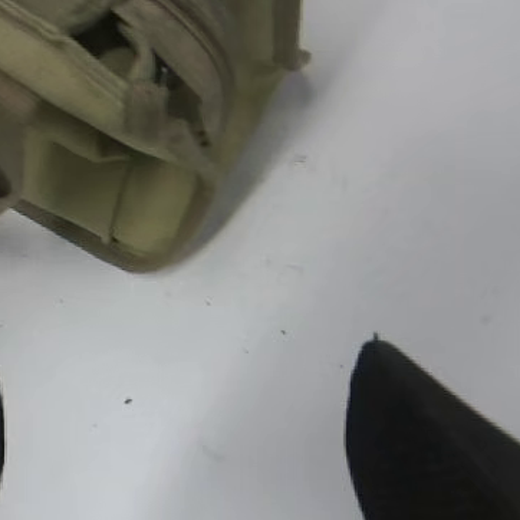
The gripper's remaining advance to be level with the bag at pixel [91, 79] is 106 mm.
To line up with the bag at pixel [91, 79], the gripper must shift left.
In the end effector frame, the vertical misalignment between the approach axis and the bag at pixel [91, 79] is 36 mm up.
